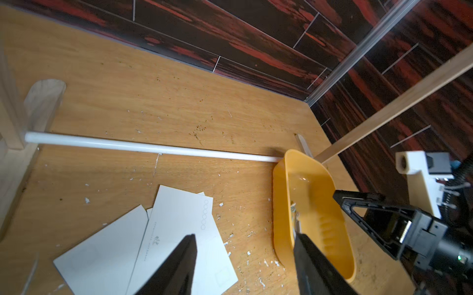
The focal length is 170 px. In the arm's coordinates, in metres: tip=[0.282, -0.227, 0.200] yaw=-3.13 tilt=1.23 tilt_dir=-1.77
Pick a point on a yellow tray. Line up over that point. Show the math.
Yellow tray: at (303, 181)
Going straight down, the gripper lands at: (170, 275)
Error right in the image ≈ 0.291 m
Error up in the image ≈ 0.207 m
Image right, in the arm's axes = (cos(yaw), sin(yaw)) = (cos(-3.13), sin(-3.13)) = (-1.000, -0.012)
Image up, in the arm's axes = (-sin(yaw), cos(yaw)) = (0.012, -1.000)
Move = error right × image right + error up × image up = 0.291 × (-1.000, -0.012) + 0.207 × (0.012, -1.000) = (-0.289, -0.210) m
New position = tip + move = (0.282, -0.227) + (-0.289, -0.210) = (-0.007, -0.437) m
Distance to move = √((-0.289)² + (-0.210)²) = 0.357 m
Lined up before the move (within 0.02 m)? 0.357 ≥ 0.02, so no
